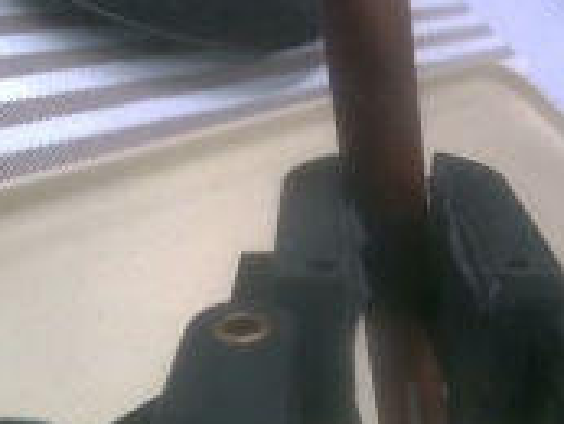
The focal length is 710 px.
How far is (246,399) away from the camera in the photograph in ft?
0.201

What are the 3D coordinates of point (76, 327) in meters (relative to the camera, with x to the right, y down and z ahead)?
(-0.059, 0.033, 0.208)

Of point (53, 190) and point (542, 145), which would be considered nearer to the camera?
point (53, 190)

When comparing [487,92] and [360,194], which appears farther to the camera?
[487,92]

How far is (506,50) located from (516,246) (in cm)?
42.1

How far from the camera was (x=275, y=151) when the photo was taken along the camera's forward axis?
11.52 inches

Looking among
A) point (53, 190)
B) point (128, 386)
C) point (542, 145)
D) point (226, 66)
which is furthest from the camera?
point (542, 145)

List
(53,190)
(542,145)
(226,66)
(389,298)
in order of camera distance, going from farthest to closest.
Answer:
(542,145) → (226,66) → (53,190) → (389,298)

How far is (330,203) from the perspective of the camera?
0.090 meters

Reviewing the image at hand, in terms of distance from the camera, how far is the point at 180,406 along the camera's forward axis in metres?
0.061

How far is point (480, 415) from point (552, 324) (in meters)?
0.014

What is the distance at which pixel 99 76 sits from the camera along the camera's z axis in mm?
284

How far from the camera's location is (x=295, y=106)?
0.326 metres

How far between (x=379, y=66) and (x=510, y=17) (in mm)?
468

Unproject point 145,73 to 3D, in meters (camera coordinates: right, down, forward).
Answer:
(-0.057, -0.058, 0.296)

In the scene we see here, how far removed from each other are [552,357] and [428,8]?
417 millimetres

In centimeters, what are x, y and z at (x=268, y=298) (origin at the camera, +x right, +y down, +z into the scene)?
(-0.1, 0.9, 7.8)

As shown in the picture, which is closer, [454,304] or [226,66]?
[454,304]

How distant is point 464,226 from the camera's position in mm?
84

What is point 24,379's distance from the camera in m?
0.193

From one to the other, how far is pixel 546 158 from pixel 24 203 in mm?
281

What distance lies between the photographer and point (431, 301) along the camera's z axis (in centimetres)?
9.2
